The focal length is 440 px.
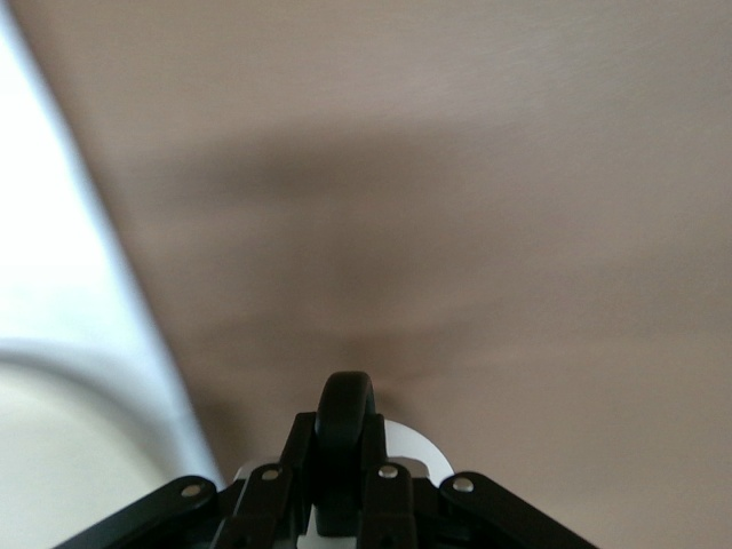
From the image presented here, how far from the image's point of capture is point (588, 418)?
0.240 meters

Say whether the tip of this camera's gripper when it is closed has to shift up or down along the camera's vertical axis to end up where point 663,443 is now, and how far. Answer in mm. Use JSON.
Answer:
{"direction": "down", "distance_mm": 32}

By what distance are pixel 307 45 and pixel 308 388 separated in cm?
17.3

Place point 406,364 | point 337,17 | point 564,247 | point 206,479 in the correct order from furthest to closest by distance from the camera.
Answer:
point 406,364 > point 564,247 > point 337,17 > point 206,479

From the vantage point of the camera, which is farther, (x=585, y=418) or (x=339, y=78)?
(x=585, y=418)

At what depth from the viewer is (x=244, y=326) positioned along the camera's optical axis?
23.8 cm

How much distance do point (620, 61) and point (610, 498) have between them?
0.768 ft

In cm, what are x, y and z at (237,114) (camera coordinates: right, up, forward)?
(-6.1, 7.4, 20.3)

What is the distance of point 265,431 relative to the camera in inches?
10.18

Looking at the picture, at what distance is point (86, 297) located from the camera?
234mm

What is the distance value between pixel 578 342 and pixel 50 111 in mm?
281

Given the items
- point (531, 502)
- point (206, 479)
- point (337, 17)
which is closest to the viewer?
point (206, 479)

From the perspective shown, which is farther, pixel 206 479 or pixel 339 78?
pixel 339 78

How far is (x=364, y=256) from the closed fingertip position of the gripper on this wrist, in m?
0.090

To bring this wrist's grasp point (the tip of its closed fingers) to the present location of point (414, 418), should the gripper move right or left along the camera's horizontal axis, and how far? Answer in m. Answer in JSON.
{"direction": "right", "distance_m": 0.036}

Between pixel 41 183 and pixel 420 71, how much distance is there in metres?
0.190

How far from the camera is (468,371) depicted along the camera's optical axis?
0.236 meters

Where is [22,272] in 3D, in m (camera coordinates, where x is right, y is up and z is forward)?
(-0.184, 0.002, 0.232)

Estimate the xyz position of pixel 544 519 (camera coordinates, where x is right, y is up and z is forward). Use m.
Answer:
(0.038, -0.053, 0.096)

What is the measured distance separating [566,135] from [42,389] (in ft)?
1.004

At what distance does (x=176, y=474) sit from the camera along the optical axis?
10.05 inches

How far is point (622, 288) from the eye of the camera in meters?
0.216

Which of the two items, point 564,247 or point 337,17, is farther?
point 564,247

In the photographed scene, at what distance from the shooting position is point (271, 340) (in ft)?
0.785

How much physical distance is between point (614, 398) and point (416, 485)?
168 mm

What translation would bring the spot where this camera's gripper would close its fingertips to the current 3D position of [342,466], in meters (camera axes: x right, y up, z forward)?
(0.003, 0.002, -0.029)

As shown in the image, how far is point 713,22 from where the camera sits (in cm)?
17.9
